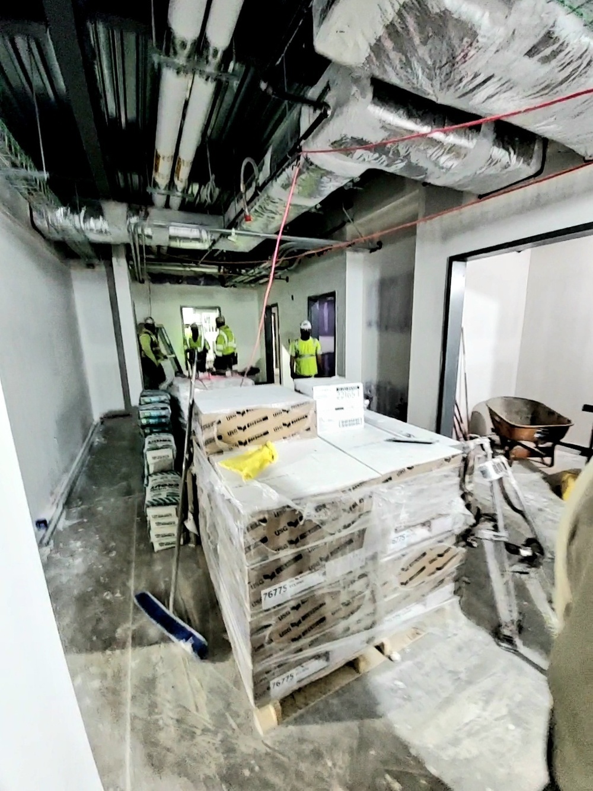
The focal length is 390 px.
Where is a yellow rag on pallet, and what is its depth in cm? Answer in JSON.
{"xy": [251, 461], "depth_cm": 177.2}
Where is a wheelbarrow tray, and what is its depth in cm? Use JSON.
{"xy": [526, 421], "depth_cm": 418.5}
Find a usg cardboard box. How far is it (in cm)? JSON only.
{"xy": [334, 402], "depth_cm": 226.5}
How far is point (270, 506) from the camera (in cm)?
149.0
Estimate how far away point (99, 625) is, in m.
2.092
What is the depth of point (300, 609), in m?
1.629
